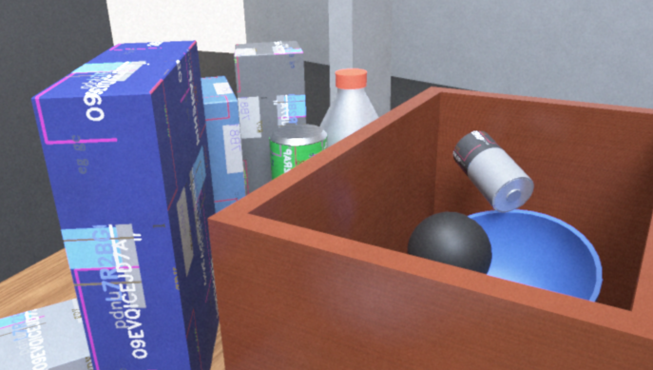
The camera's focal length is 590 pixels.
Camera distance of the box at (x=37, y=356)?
Approx. 414 millimetres.

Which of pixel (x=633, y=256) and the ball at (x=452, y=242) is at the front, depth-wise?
The ball at (x=452, y=242).

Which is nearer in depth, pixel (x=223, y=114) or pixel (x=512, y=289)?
Pixel (x=512, y=289).

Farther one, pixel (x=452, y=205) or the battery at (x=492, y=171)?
Pixel (x=452, y=205).

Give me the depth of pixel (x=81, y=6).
Approx. 822 millimetres.

